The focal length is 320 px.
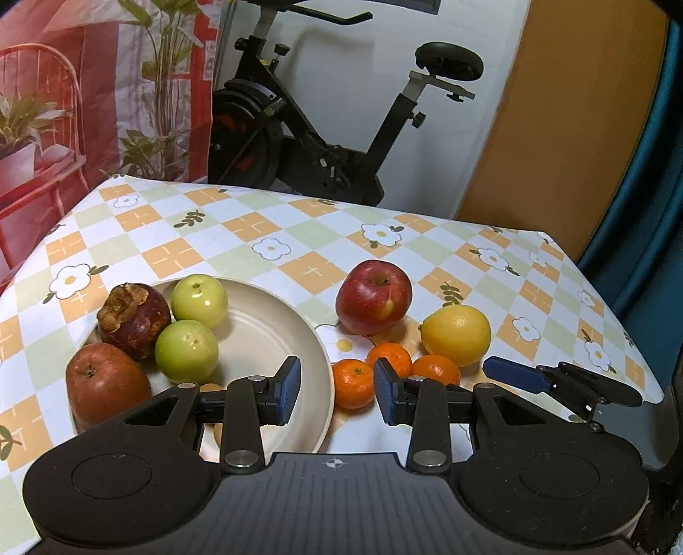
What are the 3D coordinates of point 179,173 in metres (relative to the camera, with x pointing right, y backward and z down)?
(-0.530, -0.950, -0.394)

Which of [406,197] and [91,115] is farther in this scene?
[406,197]

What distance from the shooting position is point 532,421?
6.9 centimetres

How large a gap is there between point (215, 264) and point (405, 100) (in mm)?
801

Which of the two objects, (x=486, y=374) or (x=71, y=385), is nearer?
(x=71, y=385)

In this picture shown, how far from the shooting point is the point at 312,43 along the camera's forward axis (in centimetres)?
103.1

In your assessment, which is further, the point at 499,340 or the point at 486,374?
the point at 499,340

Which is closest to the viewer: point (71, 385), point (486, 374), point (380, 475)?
point (380, 475)

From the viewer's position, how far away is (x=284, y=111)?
3.218 ft

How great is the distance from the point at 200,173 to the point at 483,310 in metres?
1.077

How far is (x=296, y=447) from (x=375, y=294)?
0.131 metres

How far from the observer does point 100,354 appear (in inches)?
6.03

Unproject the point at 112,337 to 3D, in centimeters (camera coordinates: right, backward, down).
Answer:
(-15.4, -18.0, 3.4)

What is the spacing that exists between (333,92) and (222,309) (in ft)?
3.999

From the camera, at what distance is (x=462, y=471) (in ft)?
0.178

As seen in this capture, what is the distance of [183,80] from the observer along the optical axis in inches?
29.75

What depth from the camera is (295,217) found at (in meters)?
0.423

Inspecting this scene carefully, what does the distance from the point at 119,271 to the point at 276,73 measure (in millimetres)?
1270

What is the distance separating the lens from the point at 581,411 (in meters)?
0.161

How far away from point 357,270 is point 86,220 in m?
0.377

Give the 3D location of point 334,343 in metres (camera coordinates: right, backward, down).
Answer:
(-0.001, -0.276, 0.048)

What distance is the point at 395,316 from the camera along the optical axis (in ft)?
0.845

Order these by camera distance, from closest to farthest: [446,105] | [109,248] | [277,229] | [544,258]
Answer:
[109,248] < [277,229] < [544,258] < [446,105]
